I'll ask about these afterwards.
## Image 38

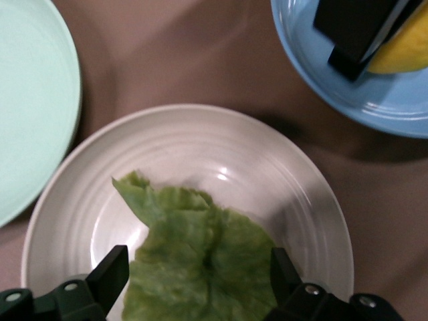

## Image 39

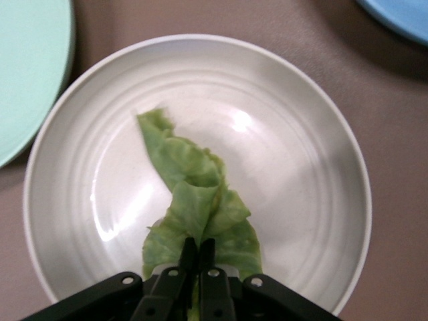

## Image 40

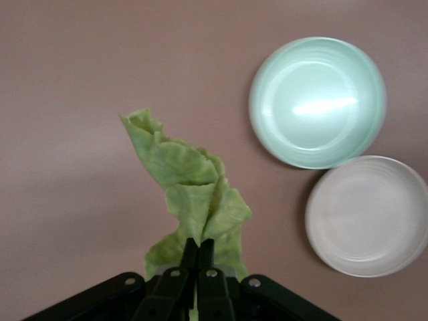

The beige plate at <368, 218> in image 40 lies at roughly 42.7 centimetres from the camera.
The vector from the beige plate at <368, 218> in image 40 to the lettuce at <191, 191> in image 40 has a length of 39.6 centimetres.
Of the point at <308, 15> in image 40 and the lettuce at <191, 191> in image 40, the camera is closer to the lettuce at <191, 191> in image 40.
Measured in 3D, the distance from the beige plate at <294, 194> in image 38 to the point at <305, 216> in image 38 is 1.6 centimetres.
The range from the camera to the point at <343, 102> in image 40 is 41.3 centimetres.
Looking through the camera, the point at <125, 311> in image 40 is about 10.8 centimetres away.
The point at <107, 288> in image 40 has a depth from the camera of 10.4 centimetres.
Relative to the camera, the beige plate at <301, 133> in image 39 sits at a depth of 15.3 centimetres.
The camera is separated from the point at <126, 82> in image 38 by 18.8 centimetres.
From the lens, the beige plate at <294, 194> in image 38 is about 16.7 centimetres away.
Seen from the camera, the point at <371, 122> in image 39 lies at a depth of 15.4 centimetres.
